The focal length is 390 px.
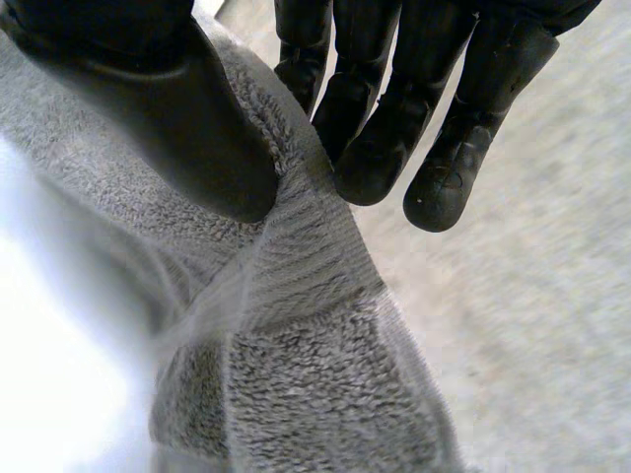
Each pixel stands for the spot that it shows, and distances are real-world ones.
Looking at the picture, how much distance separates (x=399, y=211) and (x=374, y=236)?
72 mm

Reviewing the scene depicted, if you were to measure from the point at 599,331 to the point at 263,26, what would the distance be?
2.881ft

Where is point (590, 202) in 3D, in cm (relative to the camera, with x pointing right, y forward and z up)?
(40.5, 56.0, 4.5)

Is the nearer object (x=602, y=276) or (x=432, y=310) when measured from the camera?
(x=602, y=276)

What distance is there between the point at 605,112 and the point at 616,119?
1.7 centimetres

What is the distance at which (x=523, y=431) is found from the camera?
2.031ft

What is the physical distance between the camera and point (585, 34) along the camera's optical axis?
55.5cm

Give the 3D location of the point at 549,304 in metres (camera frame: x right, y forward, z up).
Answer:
(0.366, 0.593, -0.109)

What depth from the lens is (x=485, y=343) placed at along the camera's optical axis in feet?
2.12

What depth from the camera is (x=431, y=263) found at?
2.276 feet

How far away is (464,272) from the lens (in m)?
0.66

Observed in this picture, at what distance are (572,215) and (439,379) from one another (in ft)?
1.16

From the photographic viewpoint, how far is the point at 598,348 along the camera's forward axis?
560 millimetres

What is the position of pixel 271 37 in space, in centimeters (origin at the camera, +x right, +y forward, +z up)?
(-9.1, 87.5, 44.2)

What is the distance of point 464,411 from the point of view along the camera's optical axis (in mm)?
669

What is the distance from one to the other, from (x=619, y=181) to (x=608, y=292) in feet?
0.52

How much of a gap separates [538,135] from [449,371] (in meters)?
0.42

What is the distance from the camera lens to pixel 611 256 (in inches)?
21.58

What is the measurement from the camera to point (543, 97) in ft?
1.93

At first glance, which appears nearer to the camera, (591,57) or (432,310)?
(591,57)
